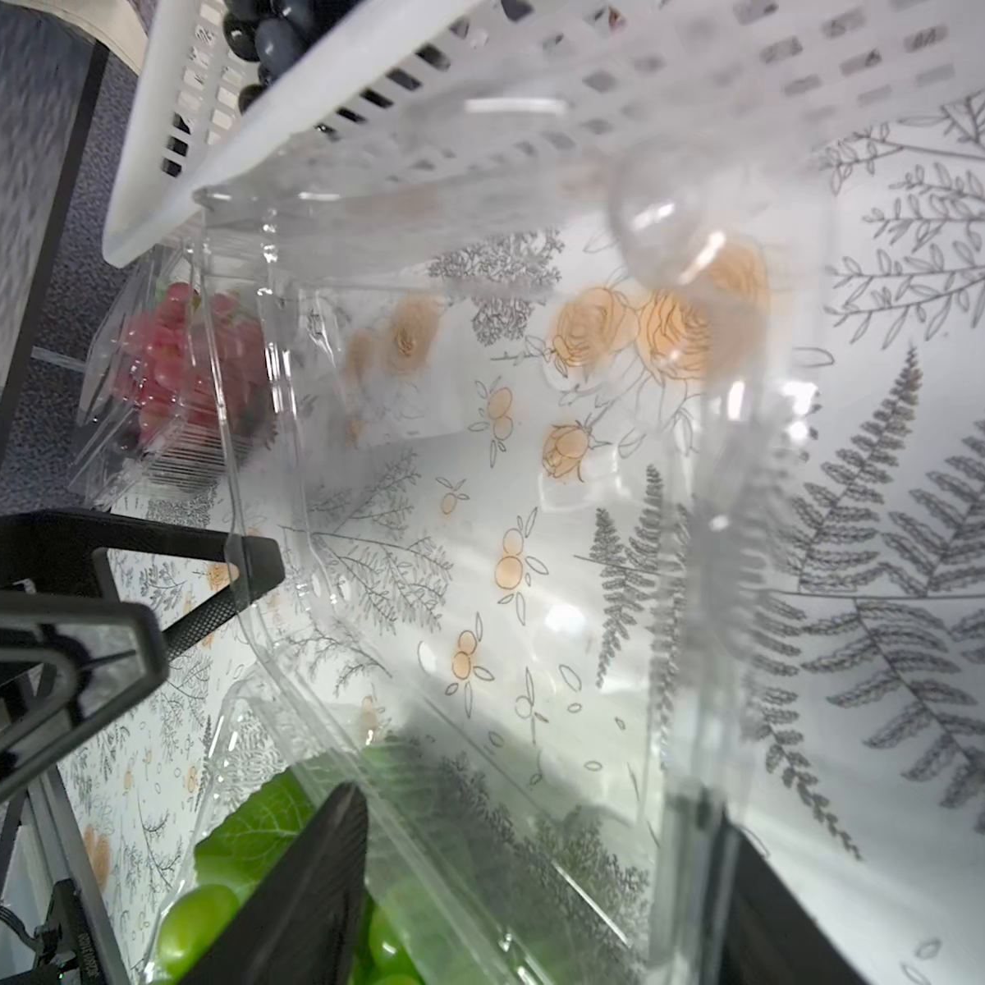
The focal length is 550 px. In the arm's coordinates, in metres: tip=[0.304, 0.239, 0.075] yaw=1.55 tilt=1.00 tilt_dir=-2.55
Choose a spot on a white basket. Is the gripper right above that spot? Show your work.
White basket: pixel (845, 63)
Going straight down, the gripper lands at: (682, 768)
Error right in the image ≈ 0.065 m
Error up in the image ≈ 0.130 m
Image right, in the arm's axes = (cos(yaw), sin(yaw)) = (cos(1.55), sin(1.55)) = (0.021, 1.000)
Image up, in the arm's axes = (-sin(yaw), cos(yaw)) = (-1.000, 0.021)
Move = error right × image right + error up × image up = 0.065 × (0.021, 1.000) + 0.130 × (-1.000, 0.021) = (-0.129, 0.068) m
Goal = tip + move = (0.304, 0.239) + (-0.129, 0.068) = (0.175, 0.307) m
Length of the move = √((-0.129)² + 0.068²) = 0.146 m
Lined up (within 0.02 m)? 0.146 ≥ 0.02, so no
